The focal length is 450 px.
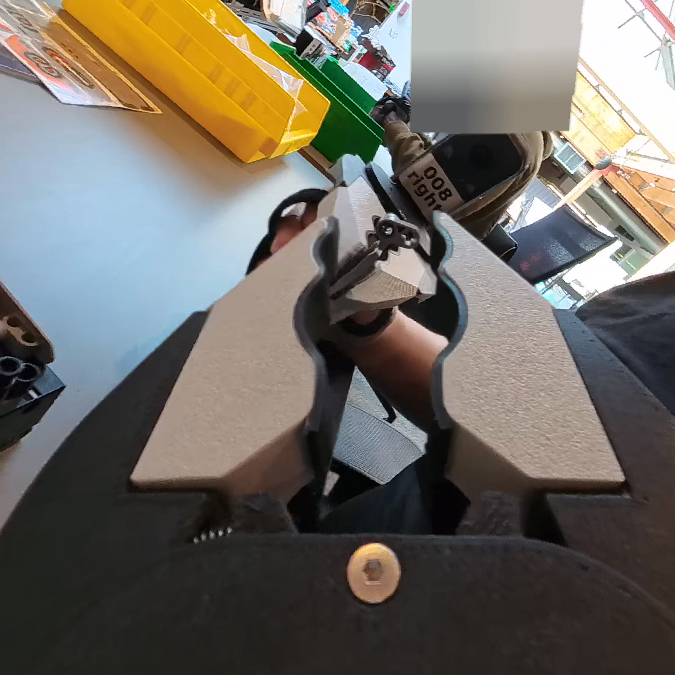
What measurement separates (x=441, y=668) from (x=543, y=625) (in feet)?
0.037

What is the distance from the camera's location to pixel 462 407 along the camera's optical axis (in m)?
0.074

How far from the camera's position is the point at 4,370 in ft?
0.504

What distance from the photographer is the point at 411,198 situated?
0.286m

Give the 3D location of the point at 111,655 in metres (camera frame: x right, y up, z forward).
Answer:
(-0.021, -0.030, 0.054)

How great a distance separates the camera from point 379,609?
0.053 meters

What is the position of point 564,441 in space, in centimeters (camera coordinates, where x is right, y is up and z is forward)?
(3.5, -1.5, 6.8)

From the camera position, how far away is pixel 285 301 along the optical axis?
98 mm

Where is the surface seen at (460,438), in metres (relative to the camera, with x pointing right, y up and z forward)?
(0.020, -0.015, 0.071)

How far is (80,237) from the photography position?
0.286 meters

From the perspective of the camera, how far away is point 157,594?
5.7 cm

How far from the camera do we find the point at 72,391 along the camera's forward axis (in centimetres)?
22.4

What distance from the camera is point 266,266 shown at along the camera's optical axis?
10.9cm

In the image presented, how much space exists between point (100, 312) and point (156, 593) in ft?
0.768

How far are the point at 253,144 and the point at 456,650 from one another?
55.4 centimetres
